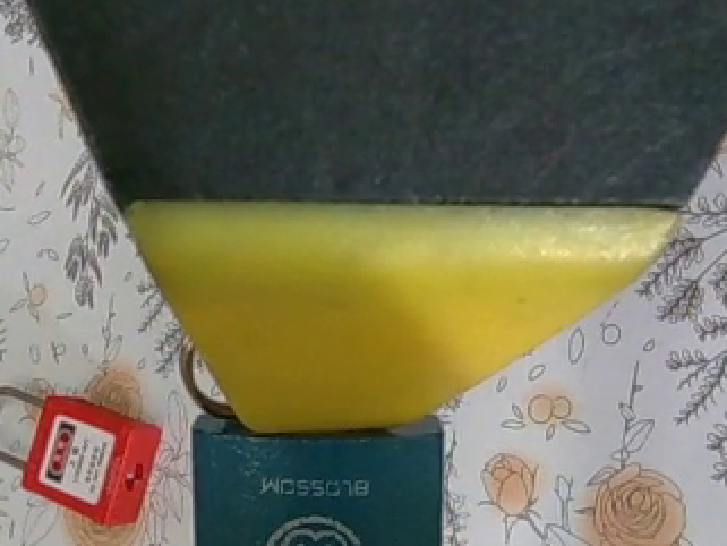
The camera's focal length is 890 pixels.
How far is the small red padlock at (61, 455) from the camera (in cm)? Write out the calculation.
True span ≈ 3.9 cm
Edges: (48, 495), (81, 399)
Span in the image = √((81 − 48)² + (495 − 399)²) = 102 px
Depth = focal length × true span / span in the image = 890 × 3.9 / 102 = 34.0 cm
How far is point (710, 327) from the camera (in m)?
0.265
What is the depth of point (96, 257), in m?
0.375
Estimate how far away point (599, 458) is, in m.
0.272
